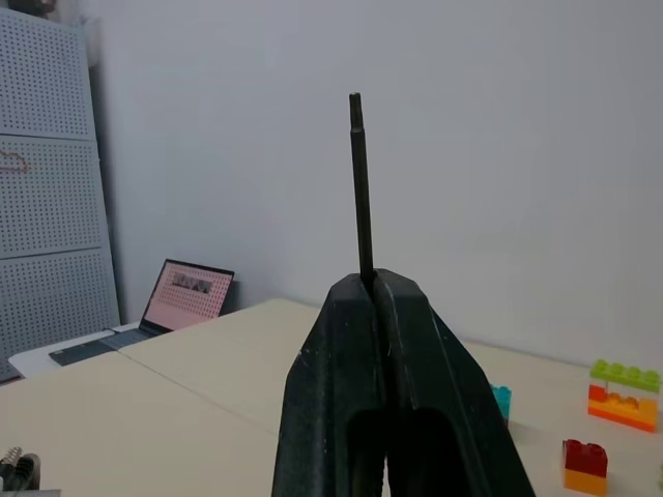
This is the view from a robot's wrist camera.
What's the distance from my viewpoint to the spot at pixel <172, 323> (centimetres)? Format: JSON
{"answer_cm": 99.4}
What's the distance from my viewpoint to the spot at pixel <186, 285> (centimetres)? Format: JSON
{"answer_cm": 101.8}
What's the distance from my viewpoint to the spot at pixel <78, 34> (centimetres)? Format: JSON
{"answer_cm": 116.9}
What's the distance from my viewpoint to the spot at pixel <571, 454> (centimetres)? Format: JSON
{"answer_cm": 34.7}
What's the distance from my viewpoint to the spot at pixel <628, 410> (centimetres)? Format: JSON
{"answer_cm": 44.3}
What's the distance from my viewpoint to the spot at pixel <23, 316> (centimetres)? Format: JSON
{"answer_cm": 109.8}
